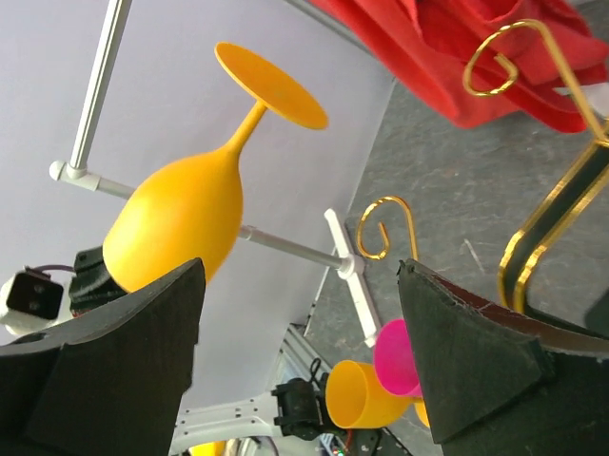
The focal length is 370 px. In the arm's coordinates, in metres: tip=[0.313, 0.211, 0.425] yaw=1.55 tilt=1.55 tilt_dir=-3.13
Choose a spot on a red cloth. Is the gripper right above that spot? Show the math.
Red cloth: pixel (451, 37)
Going straight down, the gripper lands: right of the picture
Offset right in the picture: about 0.053 m, after correcting for the viewing angle (in raw pixels, the point is left of the landing spot)
Offset up in the picture: about 0.230 m
Picture right, in the arm's axes = (cos(yaw), sin(yaw)) = (cos(1.55), sin(1.55)) = (0.021, 1.000)
Picture up, in the arm's axes = (-sin(yaw), cos(yaw)) = (-1.000, 0.021)
Move = offset right * picture right + offset up * picture up = 0.053 * (0.021, 1.000) + 0.230 * (-1.000, 0.021) = (-0.229, 0.058) m
Target = tip + move = (0.313, 0.211) + (-0.229, 0.058) = (0.084, 0.269) m
Length of the move = sqrt((-0.229)^2 + 0.058^2) = 0.236 m
Lined up (within 0.02 m)? 0.236 >= 0.02, so no
